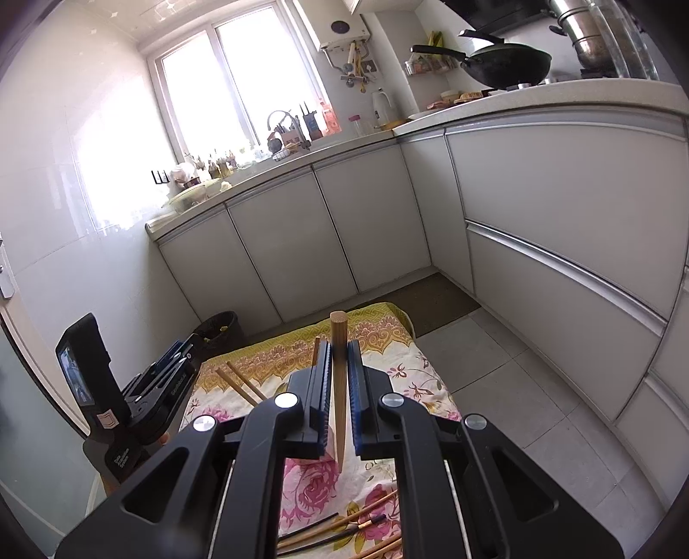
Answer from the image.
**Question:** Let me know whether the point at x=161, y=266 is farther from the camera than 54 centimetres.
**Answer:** Yes.

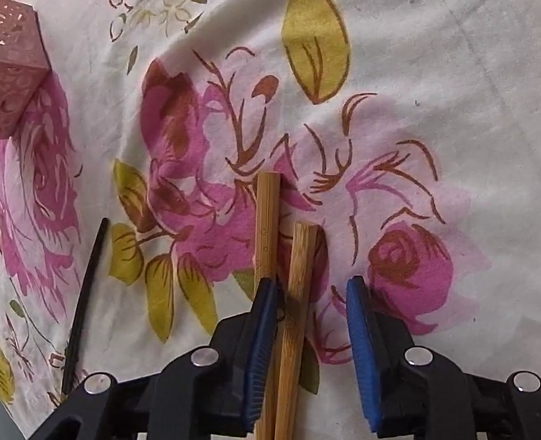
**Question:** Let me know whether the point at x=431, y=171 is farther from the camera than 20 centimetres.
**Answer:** No.

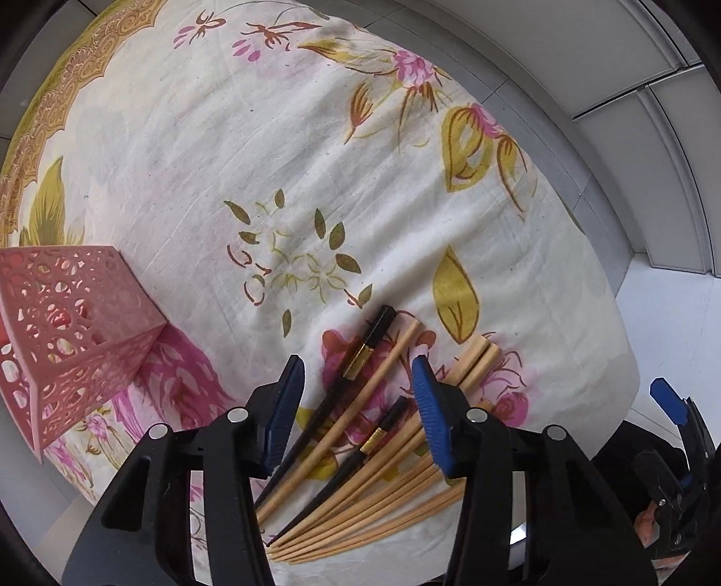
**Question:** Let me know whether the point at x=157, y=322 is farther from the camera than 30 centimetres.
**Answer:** No.

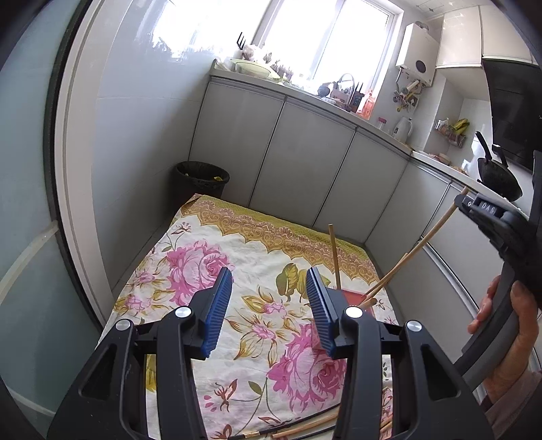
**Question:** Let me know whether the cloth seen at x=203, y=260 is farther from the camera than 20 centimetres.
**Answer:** Yes.

